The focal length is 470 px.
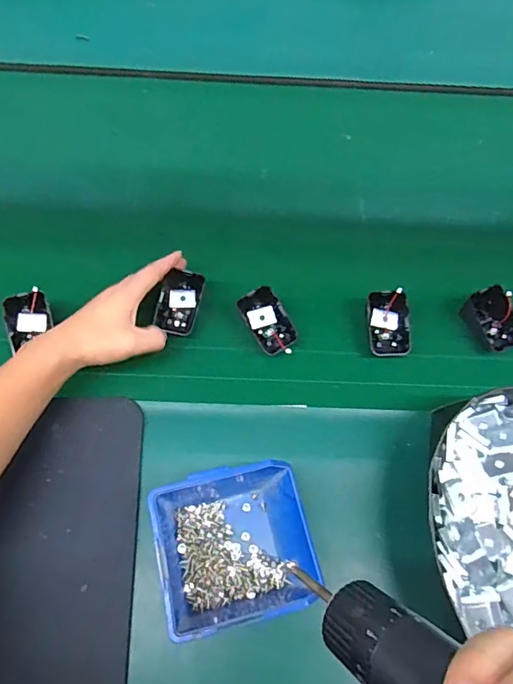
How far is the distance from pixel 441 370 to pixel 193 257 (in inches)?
12.37

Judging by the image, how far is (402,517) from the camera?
0.443 m

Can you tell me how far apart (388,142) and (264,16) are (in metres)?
0.329

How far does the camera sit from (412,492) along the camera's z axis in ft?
1.477

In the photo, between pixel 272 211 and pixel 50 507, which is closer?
pixel 50 507

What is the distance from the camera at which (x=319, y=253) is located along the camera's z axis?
0.590 meters

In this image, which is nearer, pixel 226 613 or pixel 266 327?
pixel 226 613

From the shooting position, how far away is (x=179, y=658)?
1.274 ft

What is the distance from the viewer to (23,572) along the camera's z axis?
1.347ft

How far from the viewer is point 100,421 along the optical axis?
454 mm

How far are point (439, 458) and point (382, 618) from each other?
23.8 centimetres

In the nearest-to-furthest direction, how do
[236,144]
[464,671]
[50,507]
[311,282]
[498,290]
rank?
[464,671] → [50,507] → [498,290] → [311,282] → [236,144]

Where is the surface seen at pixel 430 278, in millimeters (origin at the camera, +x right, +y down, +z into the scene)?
(207, -76, 563)

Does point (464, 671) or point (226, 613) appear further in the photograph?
point (226, 613)

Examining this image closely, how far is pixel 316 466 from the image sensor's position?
46.8cm

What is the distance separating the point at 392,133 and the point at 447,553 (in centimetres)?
54.1

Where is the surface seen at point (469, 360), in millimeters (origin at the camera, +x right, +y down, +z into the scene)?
(234, 20, 520)

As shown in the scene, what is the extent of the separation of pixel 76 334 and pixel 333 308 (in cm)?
28.5

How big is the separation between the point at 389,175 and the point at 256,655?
0.567 m

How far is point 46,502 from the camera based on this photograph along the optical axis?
1.410ft

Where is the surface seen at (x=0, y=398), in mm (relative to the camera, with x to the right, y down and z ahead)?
(-210, 46, 389)

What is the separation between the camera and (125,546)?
420 mm

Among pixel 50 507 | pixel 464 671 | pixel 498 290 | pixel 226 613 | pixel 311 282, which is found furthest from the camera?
pixel 311 282
